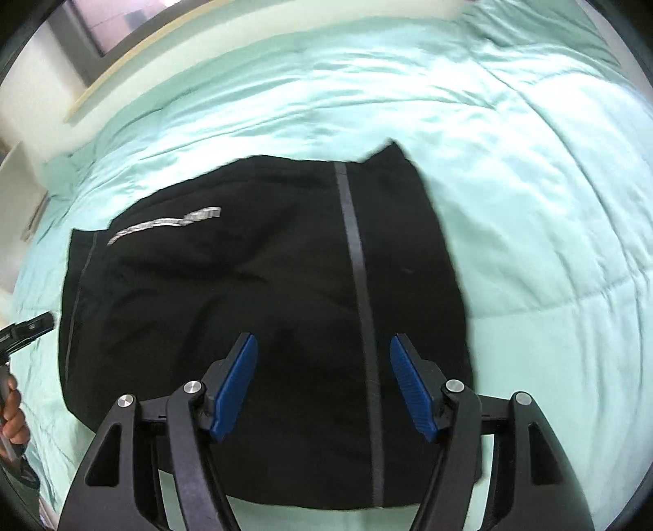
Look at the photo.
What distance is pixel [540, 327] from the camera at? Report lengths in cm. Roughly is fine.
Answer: Approx. 17 centimeters
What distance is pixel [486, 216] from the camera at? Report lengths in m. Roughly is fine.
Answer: Approx. 0.22 meters
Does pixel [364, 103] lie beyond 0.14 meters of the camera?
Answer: Yep
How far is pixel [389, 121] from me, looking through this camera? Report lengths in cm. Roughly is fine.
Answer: Approx. 30 centimeters
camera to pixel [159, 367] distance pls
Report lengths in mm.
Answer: Approx. 177 millimeters
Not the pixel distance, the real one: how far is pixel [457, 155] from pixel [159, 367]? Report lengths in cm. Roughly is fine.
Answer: Approx. 39 centimeters
